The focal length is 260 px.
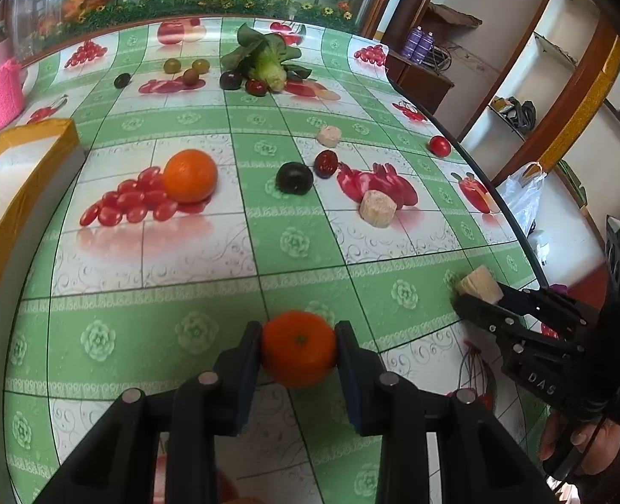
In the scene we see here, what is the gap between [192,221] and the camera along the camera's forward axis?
0.152 m

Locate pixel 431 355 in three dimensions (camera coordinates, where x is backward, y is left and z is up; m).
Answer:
(-0.150, -0.081, -0.067)

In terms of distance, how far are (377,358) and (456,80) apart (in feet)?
5.697

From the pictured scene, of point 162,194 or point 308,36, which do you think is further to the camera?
point 308,36

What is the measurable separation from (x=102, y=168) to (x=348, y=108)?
29.7 cm

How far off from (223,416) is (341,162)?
0.725ft

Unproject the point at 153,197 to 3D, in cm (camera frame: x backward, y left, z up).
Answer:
(-15.2, 10.5, 3.8)

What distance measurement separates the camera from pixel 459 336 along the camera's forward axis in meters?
0.164

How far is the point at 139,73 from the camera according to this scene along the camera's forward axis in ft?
0.834

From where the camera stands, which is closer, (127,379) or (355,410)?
(355,410)

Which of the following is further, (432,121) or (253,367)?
(432,121)

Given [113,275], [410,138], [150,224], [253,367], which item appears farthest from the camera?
[410,138]

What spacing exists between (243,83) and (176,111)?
0.113m

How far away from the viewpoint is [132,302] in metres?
0.115

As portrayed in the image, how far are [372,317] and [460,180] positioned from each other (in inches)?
10.42

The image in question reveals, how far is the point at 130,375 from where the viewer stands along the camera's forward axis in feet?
0.312

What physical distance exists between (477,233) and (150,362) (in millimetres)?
310

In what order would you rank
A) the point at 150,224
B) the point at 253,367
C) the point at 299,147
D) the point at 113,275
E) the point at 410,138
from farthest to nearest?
the point at 410,138 → the point at 299,147 → the point at 150,224 → the point at 113,275 → the point at 253,367

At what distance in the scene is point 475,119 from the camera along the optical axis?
94.1 cm

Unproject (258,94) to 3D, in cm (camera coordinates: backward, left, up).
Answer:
(-26.4, 5.8, 18.6)

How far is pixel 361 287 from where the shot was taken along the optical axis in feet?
0.538

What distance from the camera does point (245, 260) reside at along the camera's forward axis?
5.89 inches

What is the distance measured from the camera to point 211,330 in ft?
0.401
